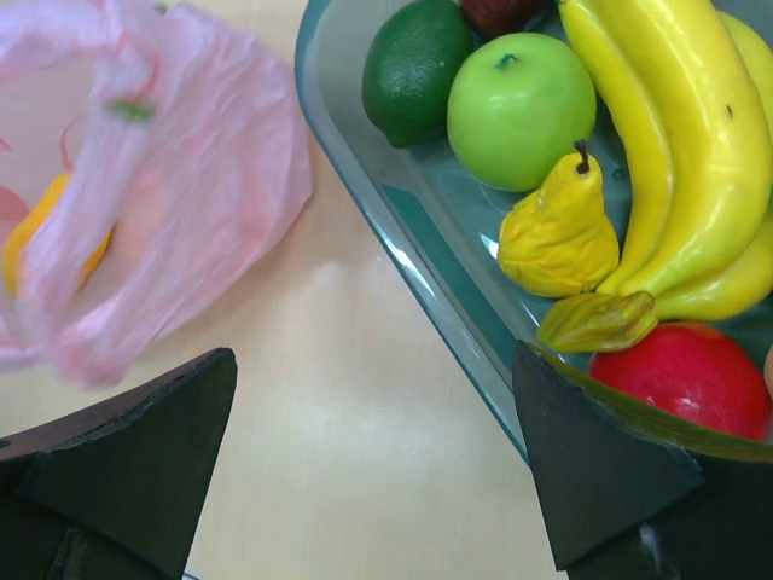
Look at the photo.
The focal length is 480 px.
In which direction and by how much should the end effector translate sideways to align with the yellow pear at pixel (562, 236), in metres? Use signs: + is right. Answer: 0.09
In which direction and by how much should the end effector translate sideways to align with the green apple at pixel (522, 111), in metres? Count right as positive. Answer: 0.07
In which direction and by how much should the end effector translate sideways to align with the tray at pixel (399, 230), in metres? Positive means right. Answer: 0.01
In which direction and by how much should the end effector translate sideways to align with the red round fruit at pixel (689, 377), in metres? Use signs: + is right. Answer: 0.13
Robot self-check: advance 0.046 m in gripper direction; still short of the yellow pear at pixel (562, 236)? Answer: Yes.
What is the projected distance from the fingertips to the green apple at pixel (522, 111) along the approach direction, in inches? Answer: 5
